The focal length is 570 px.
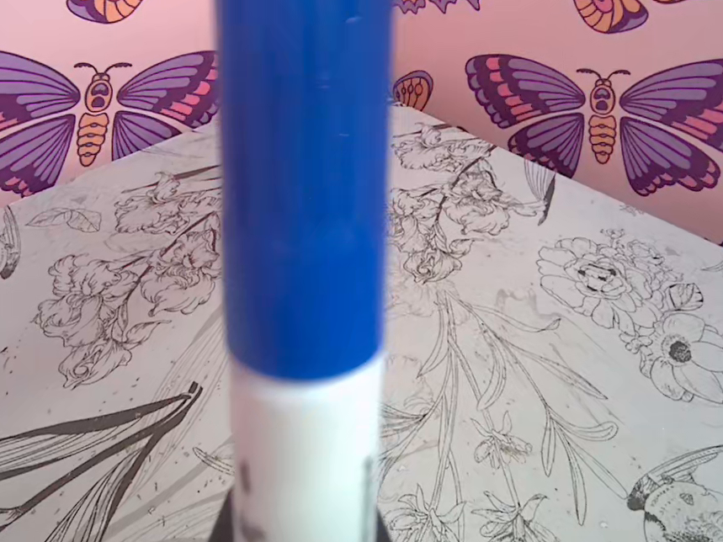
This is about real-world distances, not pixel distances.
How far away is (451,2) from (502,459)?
523mm

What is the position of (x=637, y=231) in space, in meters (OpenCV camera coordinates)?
(0.268, -0.042, 0.595)

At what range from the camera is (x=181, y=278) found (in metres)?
0.464

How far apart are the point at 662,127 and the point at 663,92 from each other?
35 mm

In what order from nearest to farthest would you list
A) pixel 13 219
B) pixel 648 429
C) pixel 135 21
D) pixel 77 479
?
pixel 77 479 < pixel 648 429 < pixel 13 219 < pixel 135 21

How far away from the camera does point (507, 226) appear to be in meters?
0.575

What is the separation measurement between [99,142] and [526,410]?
1.520 ft

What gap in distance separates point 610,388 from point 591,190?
26.2 centimetres

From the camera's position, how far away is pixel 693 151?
24.17 inches

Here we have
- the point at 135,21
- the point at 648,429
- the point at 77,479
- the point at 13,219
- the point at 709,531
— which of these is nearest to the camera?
the point at 77,479

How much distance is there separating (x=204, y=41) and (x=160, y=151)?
0.129 m

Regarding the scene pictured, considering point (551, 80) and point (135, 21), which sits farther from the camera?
point (551, 80)

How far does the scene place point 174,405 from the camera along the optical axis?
1.251 feet

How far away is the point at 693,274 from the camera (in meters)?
0.555

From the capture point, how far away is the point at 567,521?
37.1 cm

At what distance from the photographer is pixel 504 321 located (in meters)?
0.480

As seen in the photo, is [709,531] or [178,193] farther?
[178,193]

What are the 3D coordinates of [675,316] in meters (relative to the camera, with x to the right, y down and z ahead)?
(0.256, 0.030, 0.512)

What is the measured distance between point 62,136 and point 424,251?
0.368m

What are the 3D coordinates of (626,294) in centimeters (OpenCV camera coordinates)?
(22.4, 1.4, 52.6)

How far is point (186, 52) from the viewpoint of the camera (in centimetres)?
59.3

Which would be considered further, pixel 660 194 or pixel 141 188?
pixel 660 194

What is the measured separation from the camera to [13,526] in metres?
0.313
